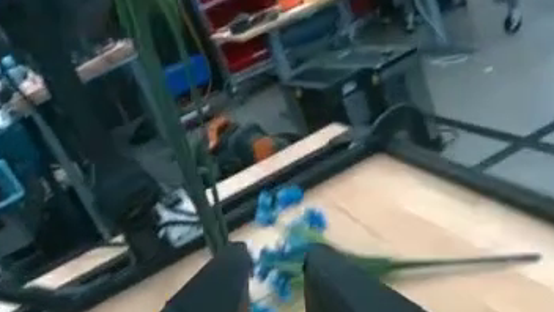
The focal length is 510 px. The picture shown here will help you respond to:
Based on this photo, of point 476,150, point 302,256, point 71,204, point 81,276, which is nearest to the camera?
point 302,256

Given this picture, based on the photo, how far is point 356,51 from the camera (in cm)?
264.9

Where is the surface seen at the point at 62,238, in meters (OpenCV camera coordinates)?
(-1.227, 0.471, 2.785)

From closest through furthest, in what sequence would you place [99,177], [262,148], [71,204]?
[99,177] → [262,148] → [71,204]

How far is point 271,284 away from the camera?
22.00 inches

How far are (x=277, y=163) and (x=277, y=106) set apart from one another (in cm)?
296.4

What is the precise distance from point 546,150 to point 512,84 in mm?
772

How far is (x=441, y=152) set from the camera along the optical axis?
2.51m

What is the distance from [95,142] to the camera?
2.003ft

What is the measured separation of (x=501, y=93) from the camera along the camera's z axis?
282.6 centimetres

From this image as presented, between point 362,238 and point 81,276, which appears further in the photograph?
point 81,276

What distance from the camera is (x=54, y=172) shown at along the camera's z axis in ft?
8.71

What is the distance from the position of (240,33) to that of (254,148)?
52.90 inches

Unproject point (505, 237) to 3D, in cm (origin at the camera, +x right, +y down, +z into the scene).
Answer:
(22.2, 8.0, 51.6)

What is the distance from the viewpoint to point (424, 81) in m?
2.48

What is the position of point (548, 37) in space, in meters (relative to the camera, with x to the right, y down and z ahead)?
(1.642, -0.721, 3.282)

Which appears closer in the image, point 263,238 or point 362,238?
point 362,238

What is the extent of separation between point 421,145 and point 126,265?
0.47 metres

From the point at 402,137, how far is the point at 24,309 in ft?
1.96

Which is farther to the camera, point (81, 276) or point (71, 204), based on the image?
point (71, 204)

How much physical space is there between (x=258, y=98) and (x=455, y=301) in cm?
380.7

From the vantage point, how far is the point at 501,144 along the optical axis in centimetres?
237.0

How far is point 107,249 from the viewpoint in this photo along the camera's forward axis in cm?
79.6
